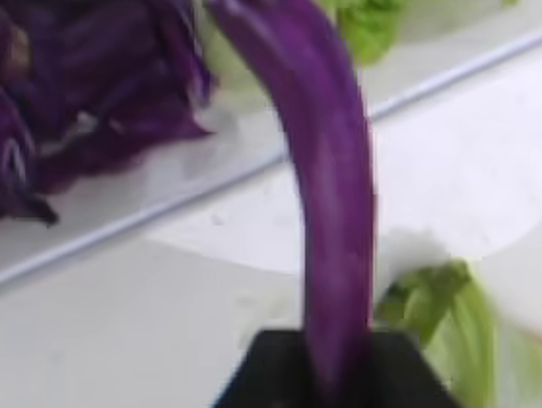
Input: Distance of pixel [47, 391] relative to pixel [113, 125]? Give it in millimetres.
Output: My estimate is 75 millimetres.
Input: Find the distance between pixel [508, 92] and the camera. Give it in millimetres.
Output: 230 millimetres from the camera.
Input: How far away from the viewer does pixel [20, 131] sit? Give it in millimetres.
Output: Its depth is about 187 millimetres.
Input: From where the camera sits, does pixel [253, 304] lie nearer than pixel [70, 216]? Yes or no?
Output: no
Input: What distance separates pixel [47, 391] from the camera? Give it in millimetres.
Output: About 236 millimetres from the camera.
